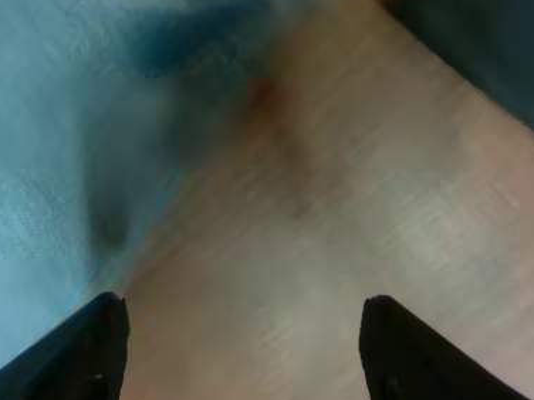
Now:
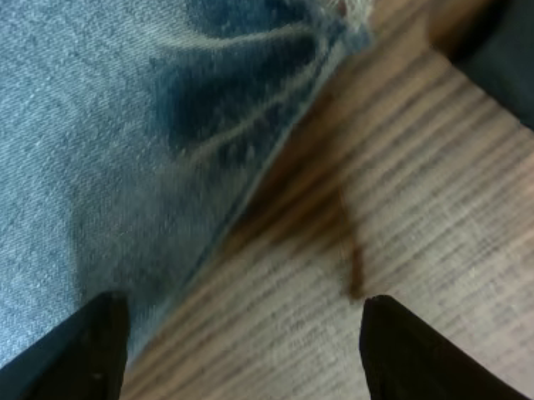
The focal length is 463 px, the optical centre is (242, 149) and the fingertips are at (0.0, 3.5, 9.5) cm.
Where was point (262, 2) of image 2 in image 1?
out of view
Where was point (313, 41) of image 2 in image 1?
out of view
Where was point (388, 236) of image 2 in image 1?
[333, 165]
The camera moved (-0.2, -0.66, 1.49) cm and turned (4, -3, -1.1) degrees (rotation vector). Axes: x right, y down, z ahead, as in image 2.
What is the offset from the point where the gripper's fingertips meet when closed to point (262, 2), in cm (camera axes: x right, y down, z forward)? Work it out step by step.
Match in image 1: out of view, so can't triangulate
Depth by eye: about 8.9 cm
Right of the camera = (x - centre x) * depth / focal length = (262 - 242) * 8.9 / 463 = 0.4 cm
Down from the camera = (y - centre y) * depth / focal length = (2 - 149) * 8.9 / 463 = -2.8 cm
From the fingertips = (right, down, depth) - fingertips = (0.4, -2.8, 8.9) - (0.0, 3.5, 9.5) = (0.4, -6.3, -0.6) cm
If I closed now, would that point be between the fingertips? no
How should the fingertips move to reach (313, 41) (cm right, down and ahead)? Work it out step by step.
Match in image 1: out of view, so can't triangulate
Depth by eye: about 9.0 cm
Right of the camera = (x - centre x) * depth / focal length = (313 - 242) * 9.0 / 463 = 1.4 cm
Down from the camera = (y - centre y) * depth / focal length = (41 - 149) * 9.0 / 463 = -2.1 cm
From the fingertips = (right, down, depth) - fingertips = (1.4, -2.1, 9.0) - (0.0, 3.5, 9.5) = (1.4, -5.6, -0.5) cm
If I closed now, would that point be between the fingertips? no
